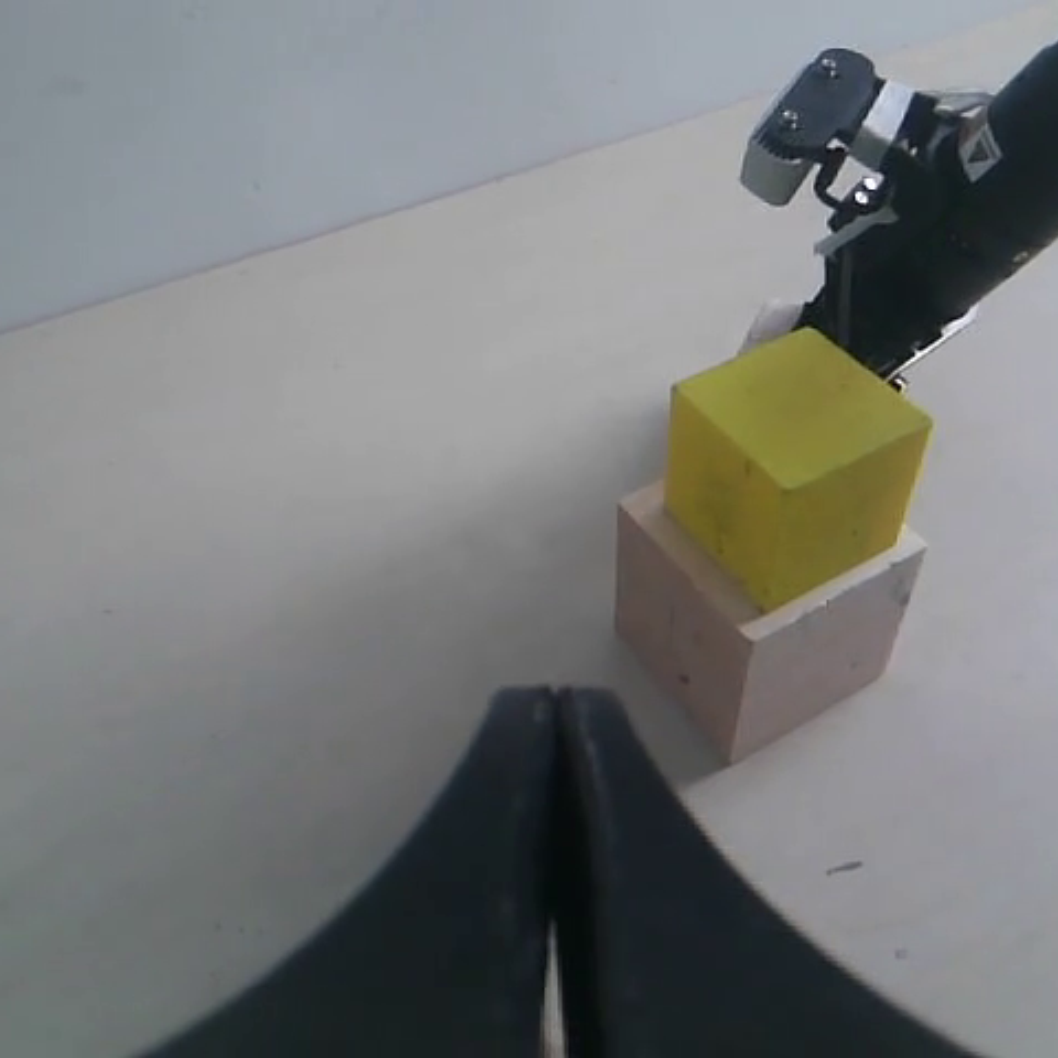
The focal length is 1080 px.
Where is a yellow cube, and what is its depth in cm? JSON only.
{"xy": [794, 457], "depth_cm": 33.0}
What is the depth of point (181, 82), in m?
0.580
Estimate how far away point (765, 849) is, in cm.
39.0
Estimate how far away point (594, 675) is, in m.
0.443
